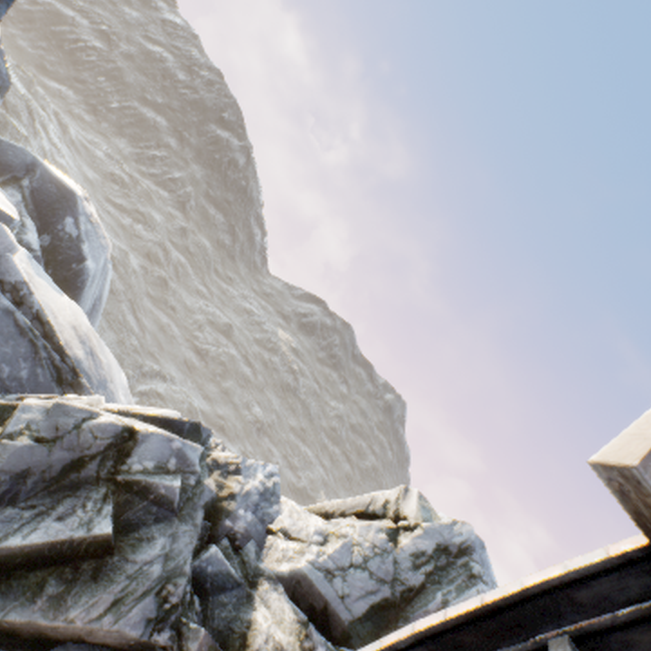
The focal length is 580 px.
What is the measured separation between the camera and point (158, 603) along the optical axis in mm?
8027

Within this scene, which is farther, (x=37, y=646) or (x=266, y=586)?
(x=266, y=586)

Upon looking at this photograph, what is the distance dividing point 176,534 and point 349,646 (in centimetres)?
279

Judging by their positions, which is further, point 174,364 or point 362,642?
point 174,364

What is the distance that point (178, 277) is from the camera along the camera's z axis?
67688 mm

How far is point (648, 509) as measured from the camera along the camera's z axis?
87.9 inches

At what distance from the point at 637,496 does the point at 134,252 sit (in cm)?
5997

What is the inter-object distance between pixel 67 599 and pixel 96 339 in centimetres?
1344

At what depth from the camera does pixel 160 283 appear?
59.2m

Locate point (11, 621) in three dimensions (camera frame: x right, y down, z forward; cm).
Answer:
(-389, 355, 739)

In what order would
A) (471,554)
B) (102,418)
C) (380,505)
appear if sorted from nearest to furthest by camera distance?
(102,418) < (471,554) < (380,505)

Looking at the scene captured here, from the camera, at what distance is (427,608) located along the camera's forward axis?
9.07 meters

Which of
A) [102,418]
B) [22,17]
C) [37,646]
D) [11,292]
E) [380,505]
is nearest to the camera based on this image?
[37,646]

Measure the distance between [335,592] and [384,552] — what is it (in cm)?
110

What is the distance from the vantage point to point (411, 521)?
10.4 m

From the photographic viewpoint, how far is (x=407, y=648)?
290cm

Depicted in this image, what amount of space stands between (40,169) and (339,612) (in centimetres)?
2005

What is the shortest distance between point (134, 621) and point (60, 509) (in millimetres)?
1815

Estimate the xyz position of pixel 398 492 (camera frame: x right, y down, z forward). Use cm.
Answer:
(123, 288, 1120)

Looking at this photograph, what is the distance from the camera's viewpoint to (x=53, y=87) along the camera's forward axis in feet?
225

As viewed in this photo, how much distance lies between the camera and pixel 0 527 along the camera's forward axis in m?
7.85

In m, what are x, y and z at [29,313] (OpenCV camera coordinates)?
(-6.61, -0.31, 12.37)

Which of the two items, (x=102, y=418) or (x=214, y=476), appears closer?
(x=102, y=418)
